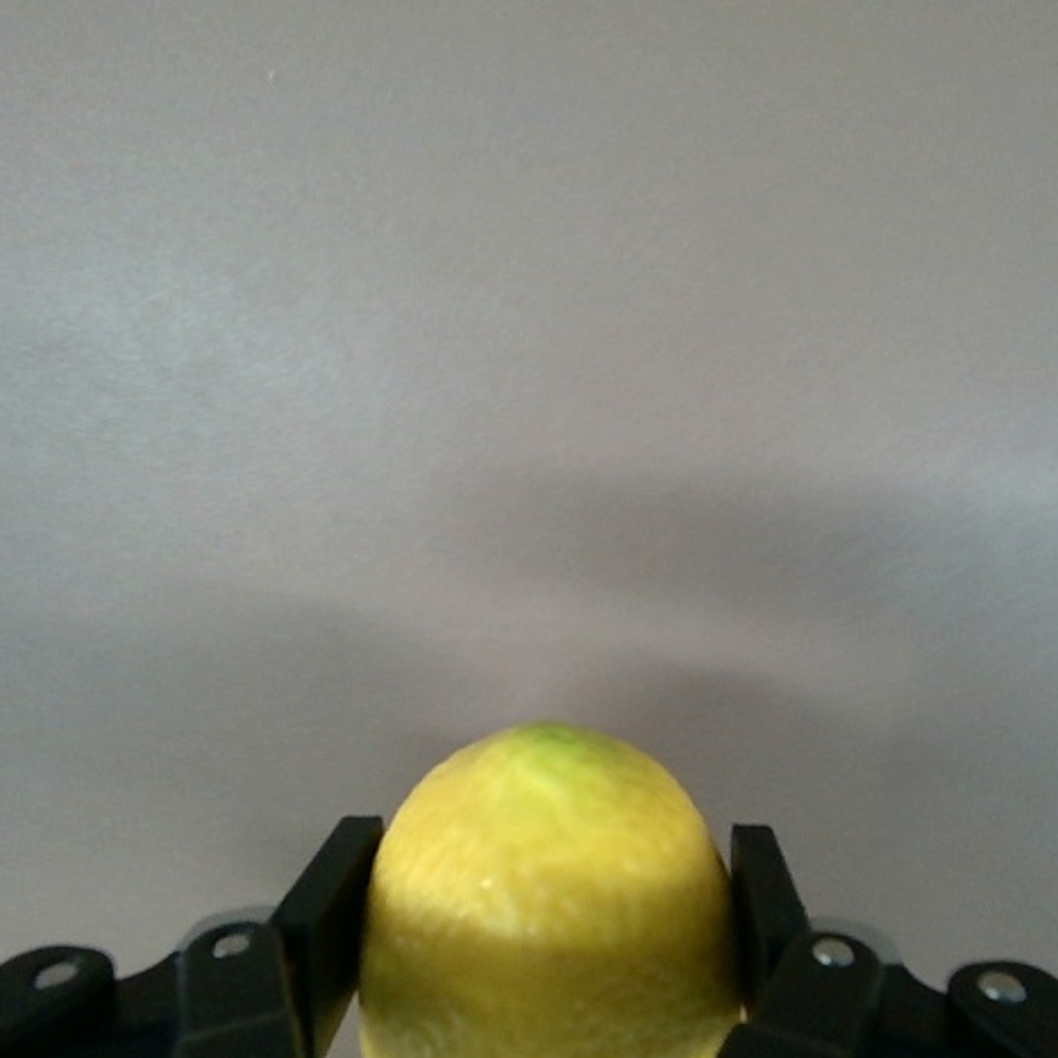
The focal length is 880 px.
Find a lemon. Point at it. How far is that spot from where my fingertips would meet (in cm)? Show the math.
Where the fingertips would meet: pixel (555, 887), depth ≈ 16.4 cm
Lemon: pixel (550, 931), depth ≈ 11.7 cm
Forward = object depth − fingertip depth = 11.7 − 16.4 = -4.7 cm
Right of the fingertips ≈ 0.2 cm
Down from the fingertips ≈ -1.2 cm
Total distance = √(forward² + right² + down²) = √((-4.7)² + 0.2² + (-1.2)²) = 4.9 cm
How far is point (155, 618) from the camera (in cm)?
22.7
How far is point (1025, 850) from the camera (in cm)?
25.5
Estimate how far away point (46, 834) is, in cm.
23.0
